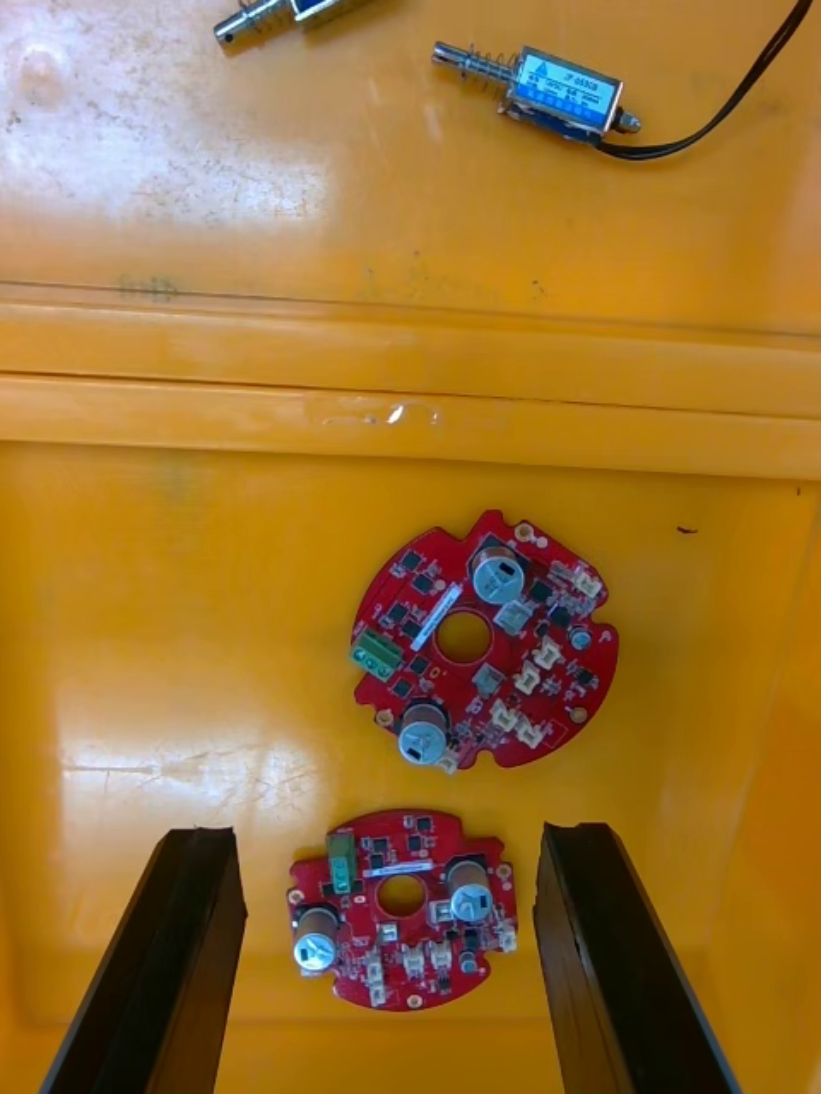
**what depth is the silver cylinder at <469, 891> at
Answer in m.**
0.253 m.

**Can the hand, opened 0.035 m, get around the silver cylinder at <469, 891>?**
Yes.

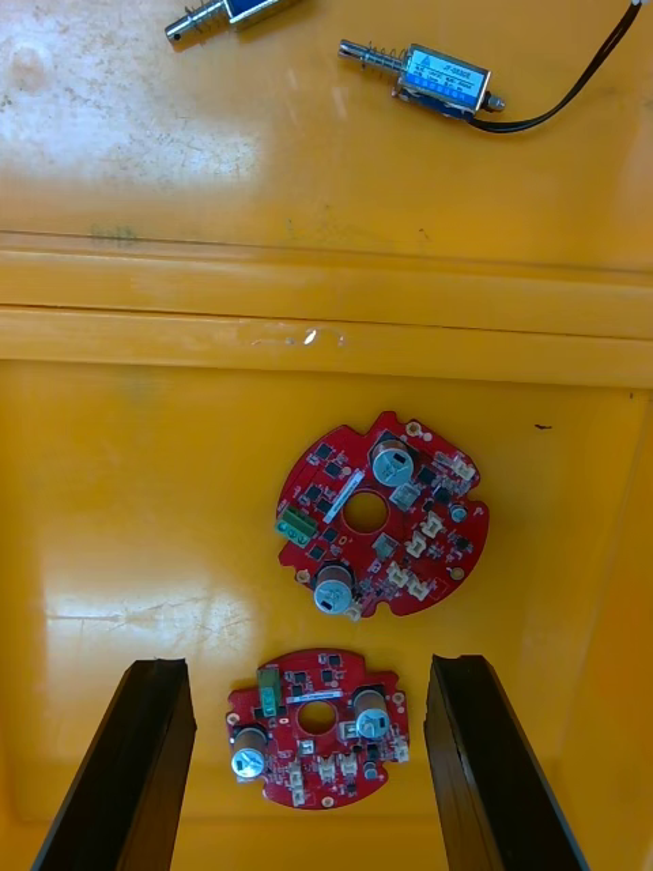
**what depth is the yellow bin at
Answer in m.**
0.150 m.

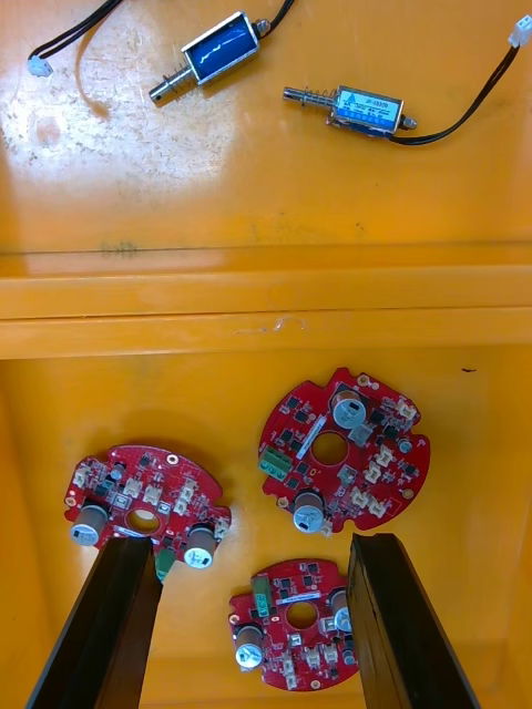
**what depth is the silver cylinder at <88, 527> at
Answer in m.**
0.232 m.

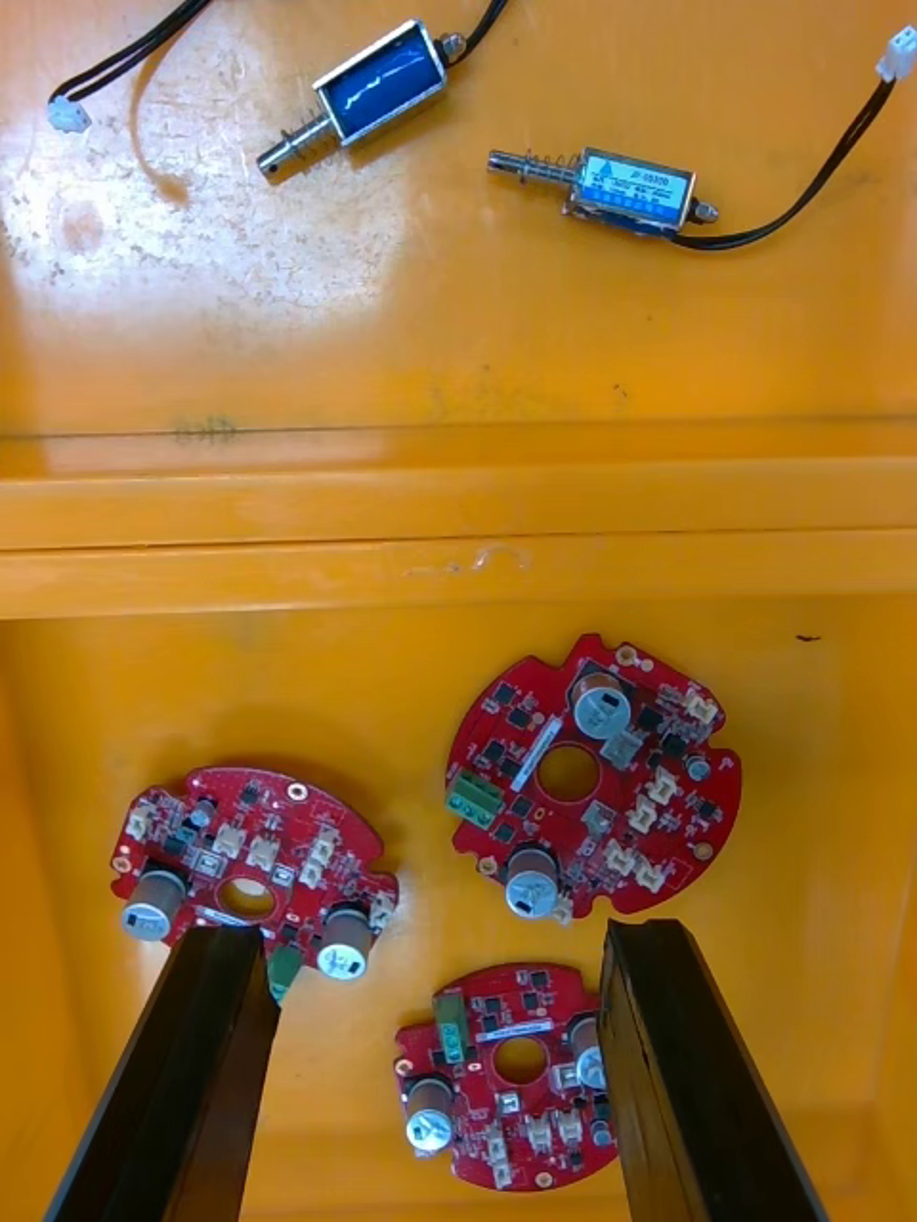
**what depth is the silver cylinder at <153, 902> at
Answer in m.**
0.233 m.

